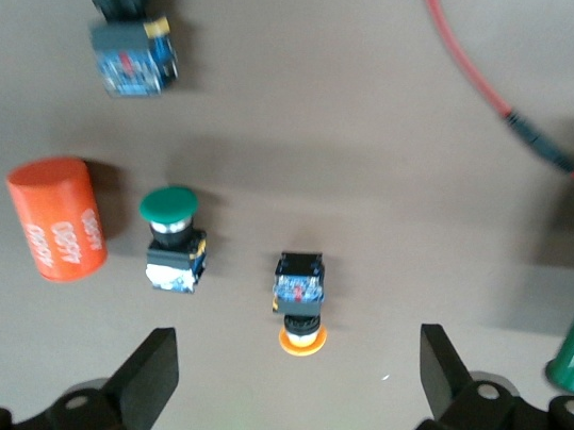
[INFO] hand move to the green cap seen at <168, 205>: Left 10 centimetres, up 3 centimetres, forward 12 centimetres.
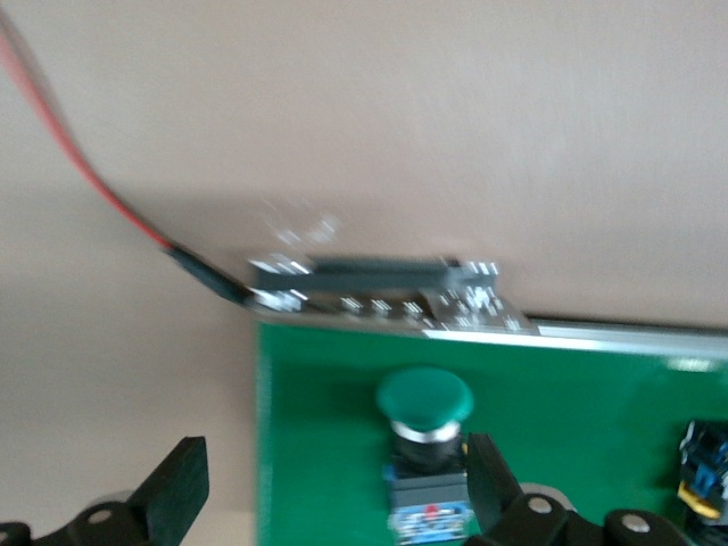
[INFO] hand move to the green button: Right 4 centimetres, up 0 centimetres, forward 5 centimetres.
